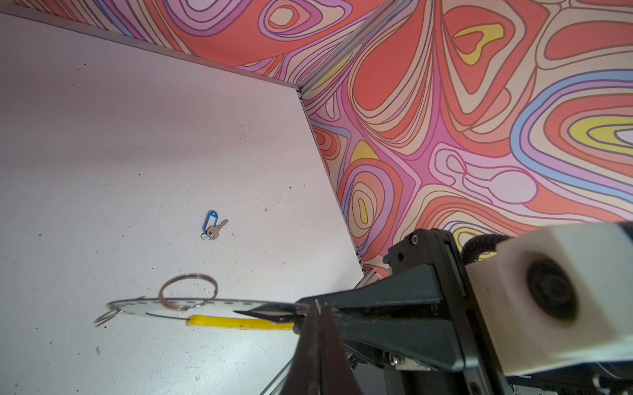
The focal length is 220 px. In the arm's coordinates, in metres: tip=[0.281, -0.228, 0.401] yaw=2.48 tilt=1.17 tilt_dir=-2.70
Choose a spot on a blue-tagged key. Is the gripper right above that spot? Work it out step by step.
Blue-tagged key: at (213, 227)
Spot straight below the gripper: (124, 324)
Error right in the image ≈ 0.093 m
Error up in the image ≈ 0.166 m
Image right, in the arm's axes = (cos(yaw), sin(yaw)) = (cos(2.48), sin(2.48)) = (-0.789, 0.614)
Image up, in the arm's axes = (-sin(yaw), cos(yaw)) = (-0.614, -0.789)
Move = error right · image right + error up · image up = 0.093 · (-0.789, 0.614) + 0.166 · (-0.614, -0.789) = (-0.175, -0.074) m
Target = tip + move = (0.281, -0.228) + (-0.175, -0.074) = (0.106, -0.302) m
Length of the move = √((-0.175)² + (-0.074)²) = 0.190 m
Lined up (within 0.02 m)? 0.190 ≥ 0.02, so no
